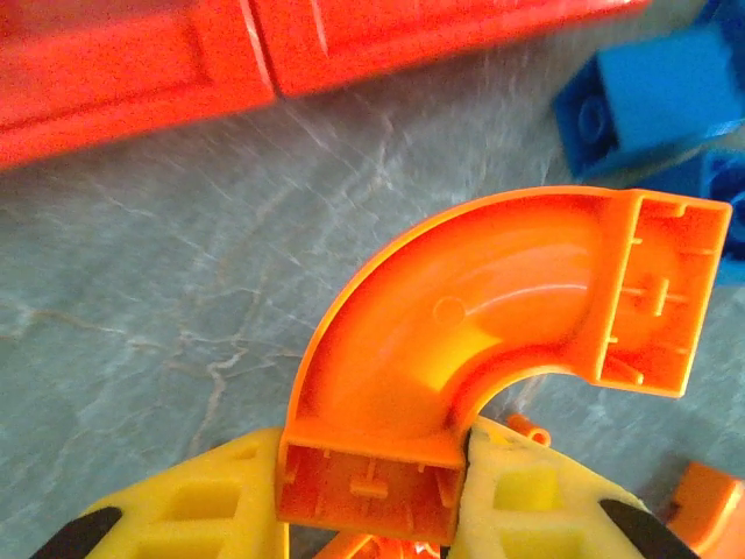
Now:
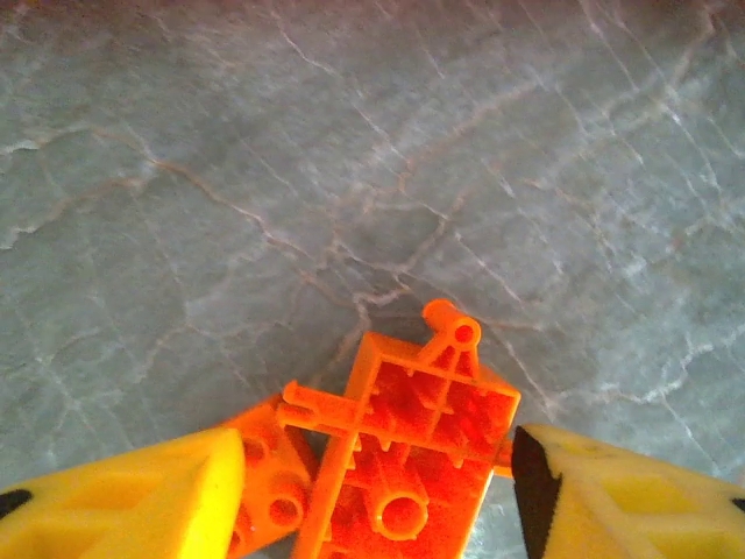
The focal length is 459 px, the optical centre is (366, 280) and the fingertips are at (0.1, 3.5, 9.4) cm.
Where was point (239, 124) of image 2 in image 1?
[90, 267]
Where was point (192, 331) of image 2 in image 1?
[88, 433]
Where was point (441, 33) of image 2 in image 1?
[219, 169]
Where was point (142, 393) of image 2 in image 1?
[56, 497]
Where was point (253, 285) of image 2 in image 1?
[129, 382]
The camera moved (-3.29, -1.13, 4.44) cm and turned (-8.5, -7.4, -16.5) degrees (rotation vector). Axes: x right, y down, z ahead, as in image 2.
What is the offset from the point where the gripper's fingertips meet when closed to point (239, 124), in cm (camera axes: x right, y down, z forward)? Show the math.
Same point in image 1: (90, 267)
Lens distortion: small
Corrected for the turn = (90, 267) rotated by (8.5, 7.4, 16.5) degrees = (182, 135)
Disparity in x = 182 - 239 = -57 px
Pixels from centre = 182 - 366 = -184 px
Depth = (focal length × move right - pixels from centre × move ahead) / disparity = (459 × (-3.29) - (-184) × 4.44) / (-57) = (-1510.11 - (-816.96)) / (-57) = -693.15 / (-57) = 12.2 cm
Right of the camera = (x - centre x) × depth / focal length = (239 - 366) × 12.2 / 459 = -3.4 cm
Down from the camera = (y - centre y) × depth / focal length = (124 - 280) × 12.2 / 459 = -4.1 cm
From the fingertips = (right, down, depth) - fingertips = (-3.4, -4.1, 12.2) - (0.1, 3.5, 9.4) = (-3.5, -7.6, 2.8) cm
Would closing now pinch that exact spot? no
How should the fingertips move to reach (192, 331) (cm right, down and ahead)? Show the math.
Same point in image 1: (88, 433)
Lens distortion: small
Corrected for the turn = (88, 433) rotated by (8.5, 7.4, 16.5) degrees = (149, 285)
Disparity in y = 285 - 331 = -46 px
Pixels from centre = 285 - 280 = 5 px
Depth = (focal length × move down - pixels from centre × move ahead) / disparity = (459 × (-1.13) - 5 × 4.44) / (-46) = (-518.67 - 22.2) / (-46) = -540.87 / (-46) = 11.8 cm
Right of the camera = (x - centre x) × depth / focal length = (192 - 366) × 11.8 / 459 = -4.5 cm
Down from the camera = (y - centre y) × depth / focal length = (331 - 280) × 11.8 / 459 = 1.3 cm
From the fingertips = (right, down, depth) - fingertips = (-4.5, 1.3, 11.8) - (0.1, 3.5, 9.4) = (-4.6, -2.2, 2.4) cm
Would closing now pinch that exact spot? no
